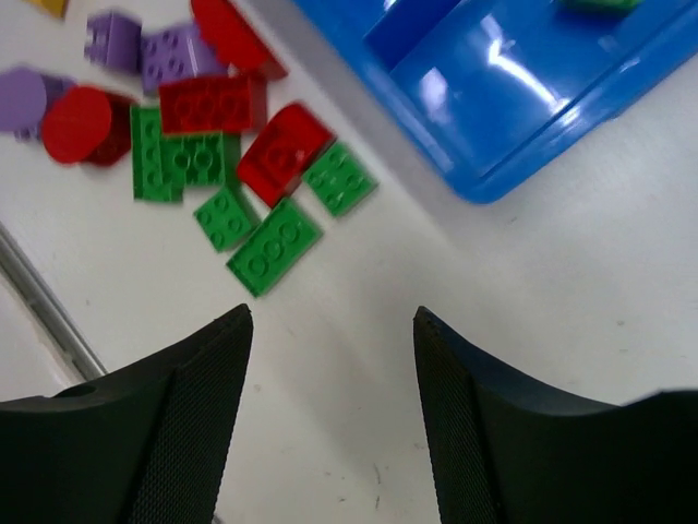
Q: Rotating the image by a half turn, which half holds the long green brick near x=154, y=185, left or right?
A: Right
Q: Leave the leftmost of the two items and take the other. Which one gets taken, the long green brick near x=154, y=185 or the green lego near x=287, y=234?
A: The green lego
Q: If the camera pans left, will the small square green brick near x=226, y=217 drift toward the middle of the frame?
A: Yes
